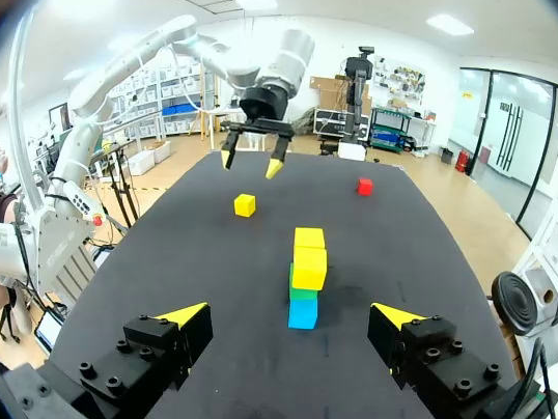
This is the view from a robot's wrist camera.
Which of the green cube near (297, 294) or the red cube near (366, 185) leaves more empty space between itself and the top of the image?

The green cube

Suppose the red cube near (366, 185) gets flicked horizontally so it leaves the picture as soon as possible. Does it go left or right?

Right

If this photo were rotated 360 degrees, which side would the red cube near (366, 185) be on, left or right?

Right

